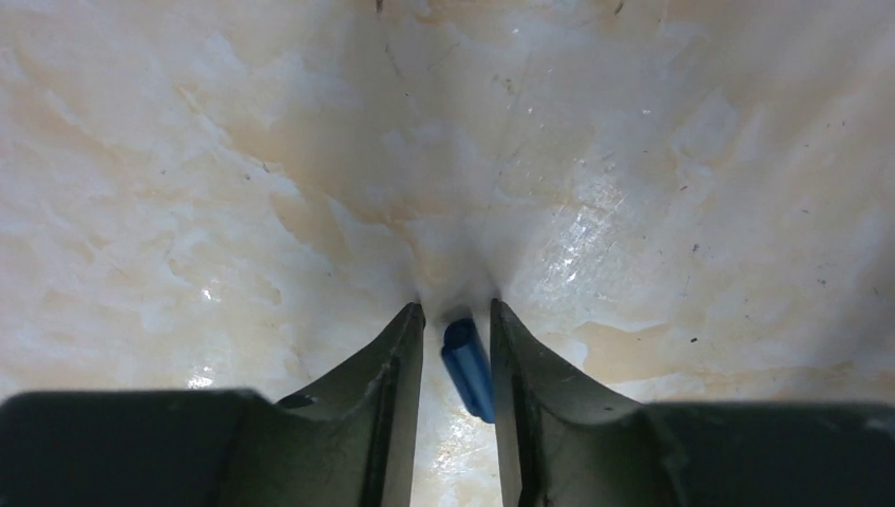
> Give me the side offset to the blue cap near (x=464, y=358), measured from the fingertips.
Right: 0.3 centimeters.
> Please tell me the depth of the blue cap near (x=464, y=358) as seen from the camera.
15.1 centimeters.
